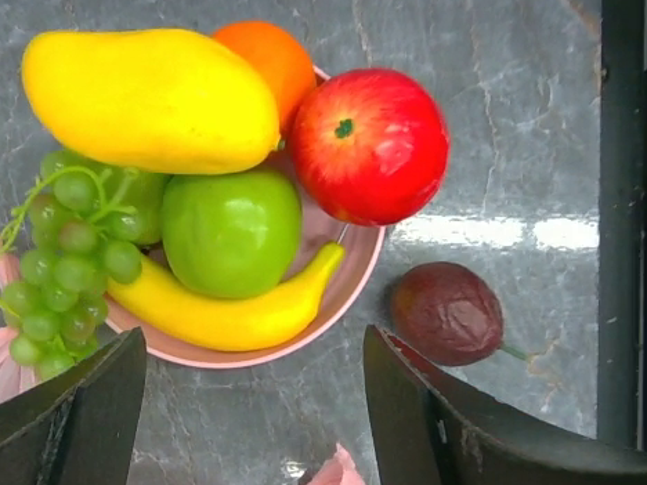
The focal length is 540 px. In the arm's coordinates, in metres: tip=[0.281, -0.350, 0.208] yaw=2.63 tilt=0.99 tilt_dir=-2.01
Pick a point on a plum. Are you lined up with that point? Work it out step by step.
Plum: pixel (447, 314)
Where the gripper would land if lowered vertically: (287, 336)
Offset right in the image ≈ 0.085 m
Offset up in the image ≈ 0.012 m
Image right, in the arm's axes = (cos(yaw), sin(yaw)) = (cos(2.63), sin(2.63)) = (-0.872, 0.490)
Image up, in the arm's axes = (-sin(yaw), cos(yaw)) = (-0.490, -0.872)
Move = offset right × image right + offset up × image up = 0.085 × (-0.872, 0.490) + 0.012 × (-0.490, -0.872) = (-0.080, 0.031) m
Goal = tip + move = (0.281, -0.350) + (-0.080, 0.031) = (0.201, -0.319) m
Length of the move = √((-0.080)² + 0.031²) = 0.086 m
Lined up (within 0.02 m)? 0.086 ≥ 0.02, so no
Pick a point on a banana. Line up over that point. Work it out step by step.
Banana: pixel (261, 321)
Where the gripper would land if lowered vertically: (287, 336)
Offset right in the image ≈ -0.014 m
Offset up in the image ≈ 0.009 m
Image right, in the arm's axes = (cos(yaw), sin(yaw)) = (cos(2.63), sin(2.63)) = (-0.872, 0.490)
Image up, in the arm's axes = (-sin(yaw), cos(yaw)) = (-0.490, -0.872)
Move = offset right × image right + offset up × image up = -0.014 × (-0.872, 0.490) + 0.009 × (-0.490, -0.872) = (0.008, -0.015) m
Goal = tip + move = (0.281, -0.350) + (0.008, -0.015) = (0.289, -0.365) m
Length of the move = √(0.008² + (-0.015)²) = 0.017 m
Lined up already (within 0.02 m)? 0.017 < 0.02, so yes
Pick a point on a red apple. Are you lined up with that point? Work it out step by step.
Red apple: pixel (369, 134)
Where the gripper would land if lowered vertically: (287, 336)
Offset right in the image ≈ 0.042 m
Offset up in the image ≈ 0.092 m
Image right, in the arm's axes = (cos(yaw), sin(yaw)) = (cos(2.63), sin(2.63)) = (-0.872, 0.490)
Image up, in the arm's axes = (-sin(yaw), cos(yaw)) = (-0.490, -0.872)
Move = offset right × image right + offset up × image up = 0.042 × (-0.872, 0.490) + 0.092 × (-0.490, -0.872) = (-0.082, -0.060) m
Goal = tip + move = (0.281, -0.350) + (-0.082, -0.060) = (0.199, -0.410) m
Length of the move = √((-0.082)² + (-0.060)²) = 0.102 m
Lined up (within 0.02 m)? 0.102 ≥ 0.02, so no
